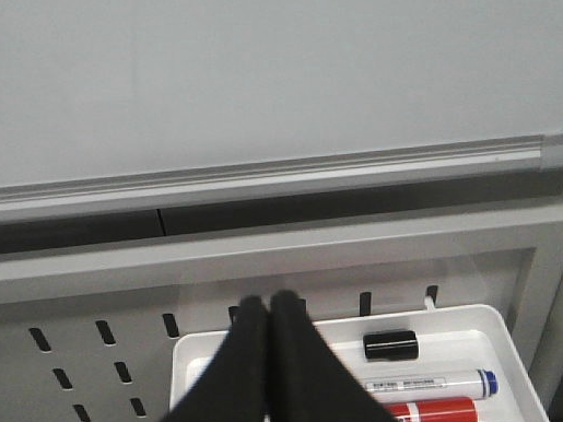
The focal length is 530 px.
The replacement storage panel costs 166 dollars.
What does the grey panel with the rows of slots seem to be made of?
Painted metal
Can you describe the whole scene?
A large, plain pale surface fills the upper part of the view, with horizontal rails running below it. Underneath is a grey panel with rows of slots and a shallow container holding a few small items. A dark, blurry shape in the foreground blocks part of the view.
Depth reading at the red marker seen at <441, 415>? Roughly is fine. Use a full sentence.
Seen from the camera, the red marker seen at <441, 415> lies at a depth of 297 mm.
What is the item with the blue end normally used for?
Writing or drawing
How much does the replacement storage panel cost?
166 dollars
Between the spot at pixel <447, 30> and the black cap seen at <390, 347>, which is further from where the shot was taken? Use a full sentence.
Comparing how far the black cap seen at <390, 347> and the spot at pixel <447, 30> are from the camera, the farther is the black cap seen at <390, 347>.
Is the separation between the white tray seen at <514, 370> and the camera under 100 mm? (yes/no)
no
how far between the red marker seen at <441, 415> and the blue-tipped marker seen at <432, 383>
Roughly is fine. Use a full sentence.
Measured point to point, the red marker seen at <441, 415> and the blue-tipped marker seen at <432, 383> are 21 mm apart.
